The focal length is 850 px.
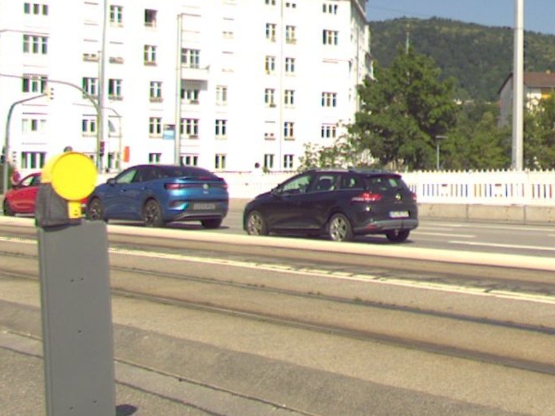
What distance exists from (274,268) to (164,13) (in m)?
63.1

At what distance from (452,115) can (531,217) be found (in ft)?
126

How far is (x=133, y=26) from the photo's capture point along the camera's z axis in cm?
7082

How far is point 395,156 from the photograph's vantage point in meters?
59.5

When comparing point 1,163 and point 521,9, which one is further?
point 1,163

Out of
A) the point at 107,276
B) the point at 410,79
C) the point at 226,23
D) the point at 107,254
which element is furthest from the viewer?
the point at 226,23

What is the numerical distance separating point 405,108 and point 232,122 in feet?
63.4

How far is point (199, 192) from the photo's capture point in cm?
2145

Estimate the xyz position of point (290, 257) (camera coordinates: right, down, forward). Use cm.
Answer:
(24, 72, 1334)

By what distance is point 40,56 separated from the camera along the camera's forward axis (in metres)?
68.4

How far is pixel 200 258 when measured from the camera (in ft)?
43.3

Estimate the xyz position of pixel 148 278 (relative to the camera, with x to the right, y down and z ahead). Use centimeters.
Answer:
(-143, 78, 1058)

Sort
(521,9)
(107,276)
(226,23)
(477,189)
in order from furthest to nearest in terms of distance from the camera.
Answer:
1. (226,23)
2. (521,9)
3. (477,189)
4. (107,276)

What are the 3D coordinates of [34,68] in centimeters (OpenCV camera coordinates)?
(-1754, -1022, 6813)

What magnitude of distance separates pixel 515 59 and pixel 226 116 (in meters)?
49.8

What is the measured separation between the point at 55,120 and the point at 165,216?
163 ft

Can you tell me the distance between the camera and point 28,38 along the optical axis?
2663 inches

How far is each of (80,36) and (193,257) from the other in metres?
58.8

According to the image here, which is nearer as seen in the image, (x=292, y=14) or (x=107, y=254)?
(x=107, y=254)

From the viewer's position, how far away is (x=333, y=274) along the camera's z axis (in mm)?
10501

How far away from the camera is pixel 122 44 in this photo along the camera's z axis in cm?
7057

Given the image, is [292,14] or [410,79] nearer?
[410,79]

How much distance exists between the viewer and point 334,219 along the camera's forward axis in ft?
53.5
